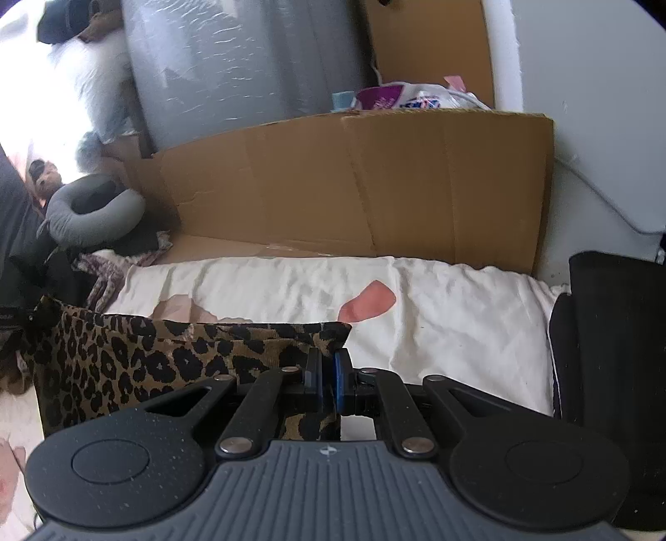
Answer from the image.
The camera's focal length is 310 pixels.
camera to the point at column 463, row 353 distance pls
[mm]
The depth is 266 mm.
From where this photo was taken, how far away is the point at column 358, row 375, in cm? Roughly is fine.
It's about 10 cm away.
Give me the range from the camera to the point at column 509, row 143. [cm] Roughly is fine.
About 24 cm from the camera.
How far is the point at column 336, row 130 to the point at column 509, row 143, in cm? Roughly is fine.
Approximately 20 cm.
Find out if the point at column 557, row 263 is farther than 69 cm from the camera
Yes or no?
No.
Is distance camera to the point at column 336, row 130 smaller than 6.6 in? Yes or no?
No.
